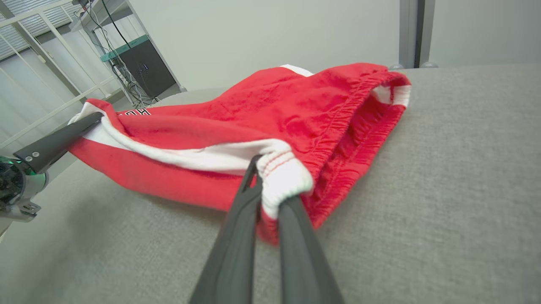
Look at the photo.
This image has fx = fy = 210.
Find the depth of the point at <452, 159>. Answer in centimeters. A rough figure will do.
14cm
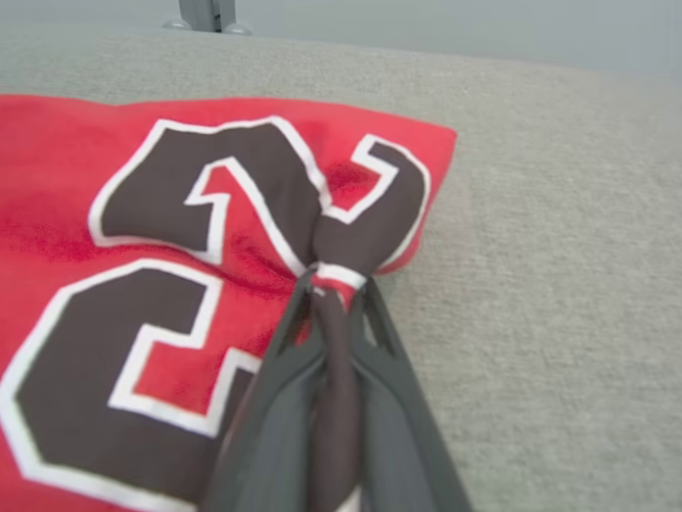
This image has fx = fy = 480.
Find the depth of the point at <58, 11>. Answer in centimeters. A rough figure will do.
52cm
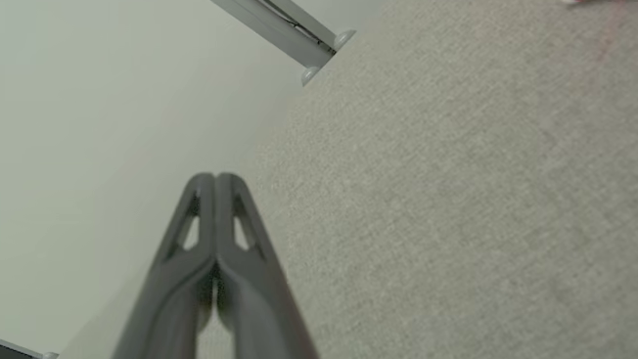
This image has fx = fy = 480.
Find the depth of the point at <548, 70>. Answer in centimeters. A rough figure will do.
21cm
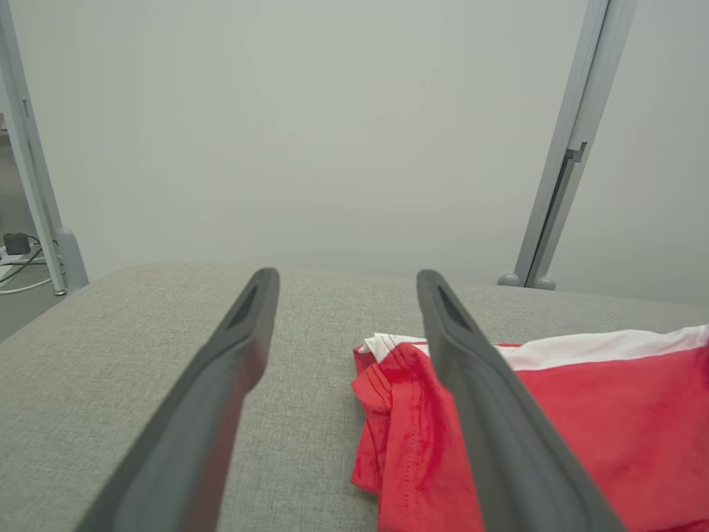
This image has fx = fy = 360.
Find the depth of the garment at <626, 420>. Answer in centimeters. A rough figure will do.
21cm
